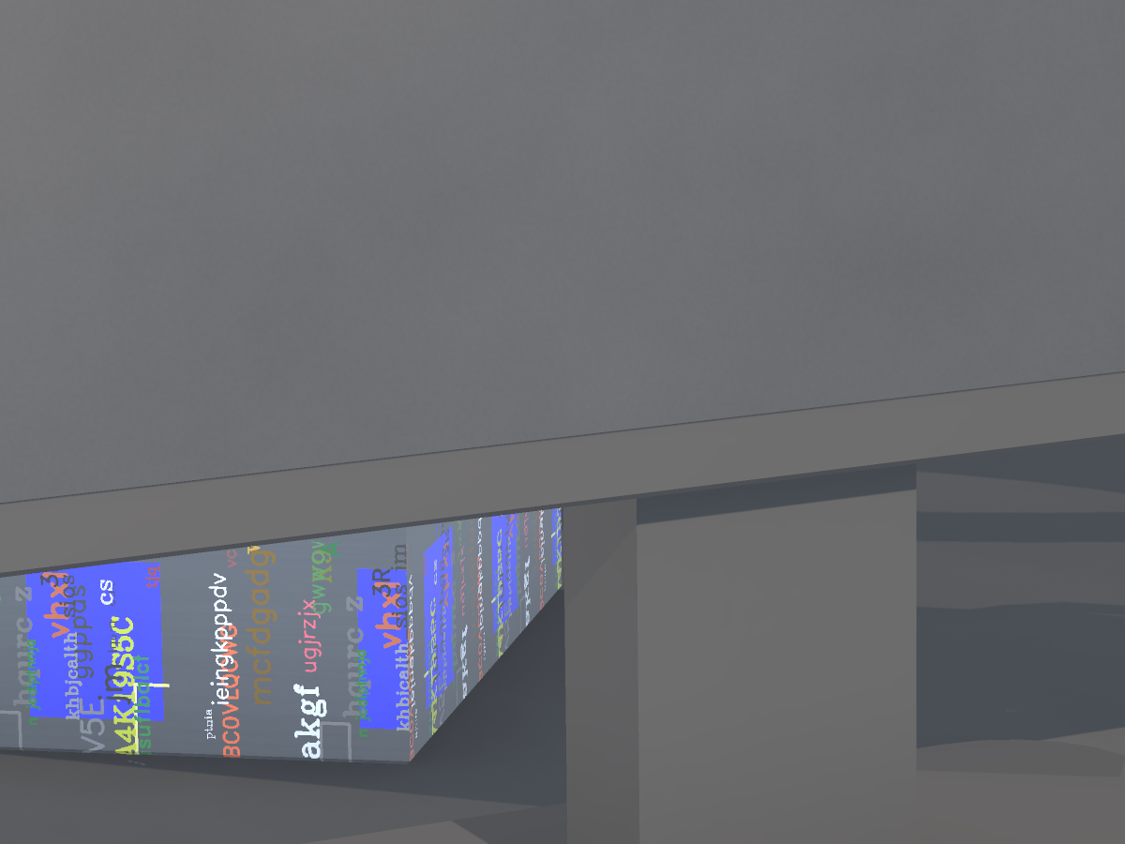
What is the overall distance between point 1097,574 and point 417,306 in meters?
0.393

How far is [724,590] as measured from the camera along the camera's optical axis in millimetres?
888

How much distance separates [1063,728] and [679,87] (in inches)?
9.82

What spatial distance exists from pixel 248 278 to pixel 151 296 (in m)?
0.017

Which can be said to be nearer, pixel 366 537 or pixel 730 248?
pixel 730 248

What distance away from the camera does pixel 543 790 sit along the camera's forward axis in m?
1.020

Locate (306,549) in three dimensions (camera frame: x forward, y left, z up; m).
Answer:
(1.035, 0.050, -0.025)

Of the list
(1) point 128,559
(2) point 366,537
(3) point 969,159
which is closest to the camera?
(1) point 128,559

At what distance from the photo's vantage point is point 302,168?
2.710 feet

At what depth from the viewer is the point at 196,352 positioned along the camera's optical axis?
822mm

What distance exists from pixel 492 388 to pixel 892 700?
4.13 inches

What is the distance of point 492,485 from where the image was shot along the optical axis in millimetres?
852

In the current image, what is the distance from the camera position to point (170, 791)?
1.021 m

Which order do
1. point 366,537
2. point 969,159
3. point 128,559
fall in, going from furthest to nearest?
point 366,537 → point 969,159 → point 128,559

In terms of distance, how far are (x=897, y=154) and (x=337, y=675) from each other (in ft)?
0.688

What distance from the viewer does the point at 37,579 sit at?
104.6 cm

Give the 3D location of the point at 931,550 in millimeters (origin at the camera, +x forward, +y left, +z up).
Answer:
(1229, -85, -30)

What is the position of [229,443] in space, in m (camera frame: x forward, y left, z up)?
(0.827, 0.052, -0.003)

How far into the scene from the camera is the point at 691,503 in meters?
0.882

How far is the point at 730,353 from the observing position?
2.853 ft

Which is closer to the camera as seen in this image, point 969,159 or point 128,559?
point 128,559
